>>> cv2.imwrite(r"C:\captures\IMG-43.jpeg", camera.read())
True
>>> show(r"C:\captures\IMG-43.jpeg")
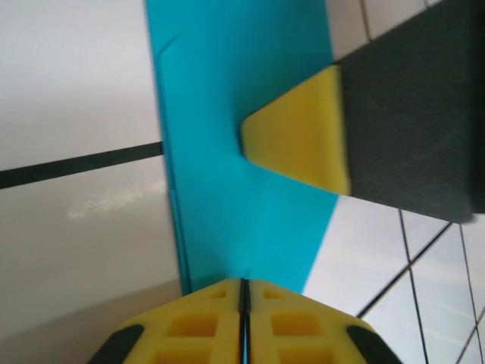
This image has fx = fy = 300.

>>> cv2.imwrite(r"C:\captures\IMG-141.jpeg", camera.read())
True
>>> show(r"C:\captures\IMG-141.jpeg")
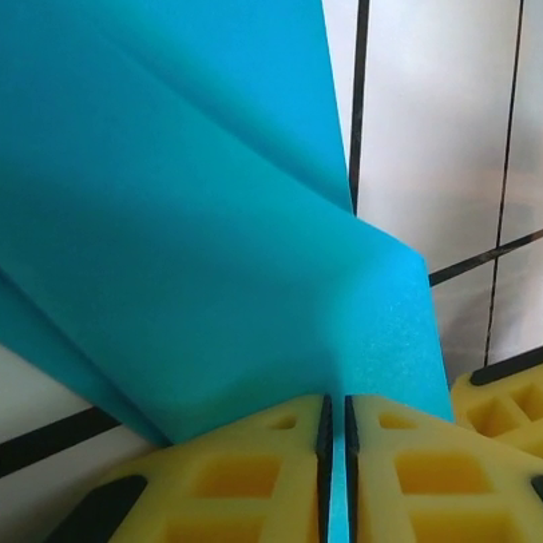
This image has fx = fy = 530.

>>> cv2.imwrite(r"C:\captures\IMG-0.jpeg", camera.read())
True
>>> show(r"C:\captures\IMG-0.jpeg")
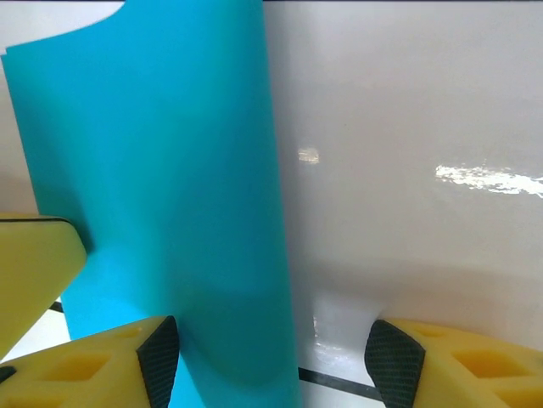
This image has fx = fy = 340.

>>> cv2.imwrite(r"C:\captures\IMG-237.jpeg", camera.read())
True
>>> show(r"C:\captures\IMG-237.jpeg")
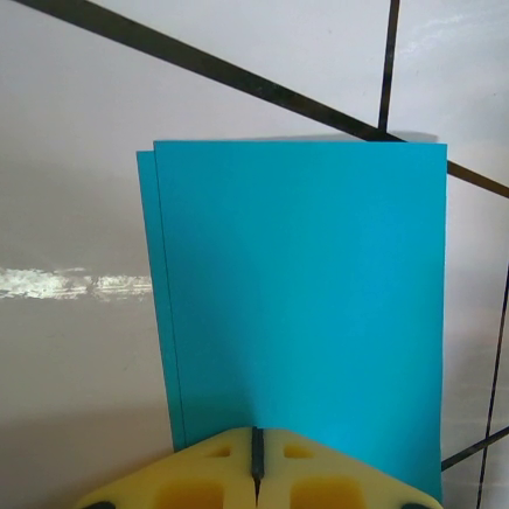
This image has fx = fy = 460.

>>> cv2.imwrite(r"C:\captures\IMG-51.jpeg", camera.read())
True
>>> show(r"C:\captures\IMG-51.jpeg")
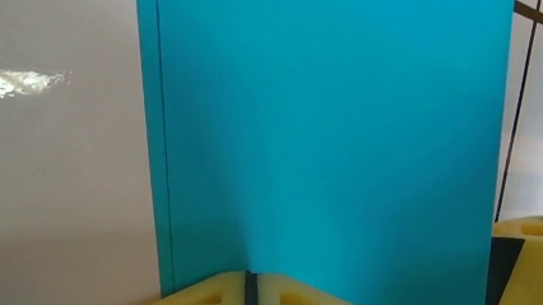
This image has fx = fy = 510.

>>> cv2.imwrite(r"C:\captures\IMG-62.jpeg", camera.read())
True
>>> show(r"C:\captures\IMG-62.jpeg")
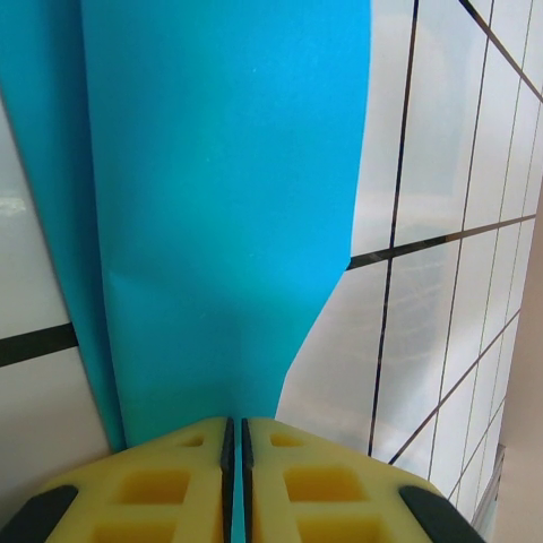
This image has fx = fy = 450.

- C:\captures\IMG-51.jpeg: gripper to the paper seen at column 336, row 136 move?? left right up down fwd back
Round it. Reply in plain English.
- Estimate: 1 inch right, 1 inch up and 1 inch forward.
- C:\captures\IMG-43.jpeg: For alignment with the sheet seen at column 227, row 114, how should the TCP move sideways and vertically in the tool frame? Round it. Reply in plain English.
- Move 0 inches left and 2 inches up to align with the sheet seen at column 227, row 114.
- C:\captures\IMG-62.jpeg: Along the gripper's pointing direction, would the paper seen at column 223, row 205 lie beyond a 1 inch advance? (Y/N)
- N
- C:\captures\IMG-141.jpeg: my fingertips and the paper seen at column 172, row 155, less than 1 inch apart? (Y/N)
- N
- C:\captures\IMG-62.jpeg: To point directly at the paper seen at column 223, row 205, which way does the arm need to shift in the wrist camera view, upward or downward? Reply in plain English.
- Up, in the image.
